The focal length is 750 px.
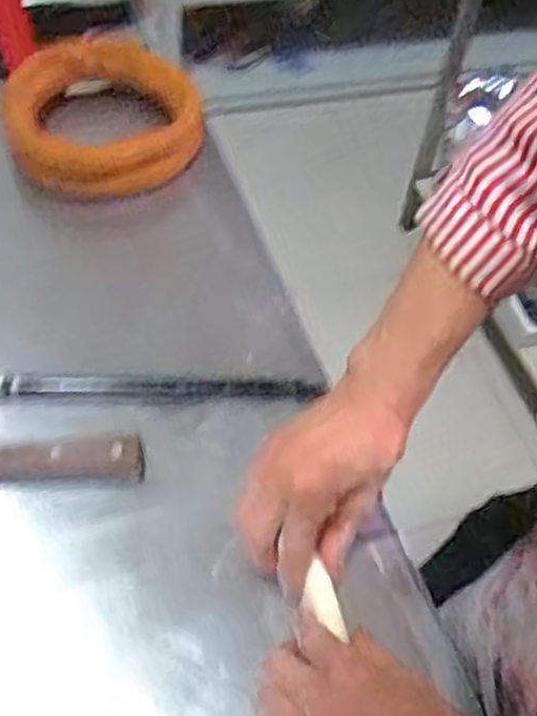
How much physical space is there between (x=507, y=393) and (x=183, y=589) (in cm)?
53.8

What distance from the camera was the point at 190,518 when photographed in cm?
49.3

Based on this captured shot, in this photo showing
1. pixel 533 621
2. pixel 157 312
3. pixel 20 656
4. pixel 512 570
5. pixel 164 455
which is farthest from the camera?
pixel 157 312

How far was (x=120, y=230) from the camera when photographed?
69.2cm

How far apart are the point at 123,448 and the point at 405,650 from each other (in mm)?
220

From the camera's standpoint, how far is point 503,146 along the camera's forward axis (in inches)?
15.95

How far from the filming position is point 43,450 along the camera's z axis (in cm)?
50.9

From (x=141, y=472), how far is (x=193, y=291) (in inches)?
7.95

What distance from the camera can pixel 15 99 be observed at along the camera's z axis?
72.9 centimetres

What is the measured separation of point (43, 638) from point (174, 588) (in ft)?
0.278

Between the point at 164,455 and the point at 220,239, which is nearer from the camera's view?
the point at 164,455

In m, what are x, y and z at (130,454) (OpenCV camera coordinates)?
(-0.093, 0.065, 0.505)

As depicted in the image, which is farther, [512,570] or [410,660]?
[410,660]

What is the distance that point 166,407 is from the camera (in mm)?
548

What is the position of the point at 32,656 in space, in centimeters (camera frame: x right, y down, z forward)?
(-14.3, 18.0, 44.8)

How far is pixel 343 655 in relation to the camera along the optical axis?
0.401m

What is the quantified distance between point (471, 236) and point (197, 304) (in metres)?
0.287

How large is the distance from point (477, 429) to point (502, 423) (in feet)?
0.096

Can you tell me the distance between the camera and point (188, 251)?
0.694 m

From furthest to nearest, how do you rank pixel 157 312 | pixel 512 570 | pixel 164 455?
pixel 157 312, pixel 164 455, pixel 512 570

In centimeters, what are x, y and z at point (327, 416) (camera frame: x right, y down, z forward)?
(3.4, 3.5, 44.2)

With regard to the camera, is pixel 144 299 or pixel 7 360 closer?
pixel 7 360

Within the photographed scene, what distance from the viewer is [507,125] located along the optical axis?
405mm
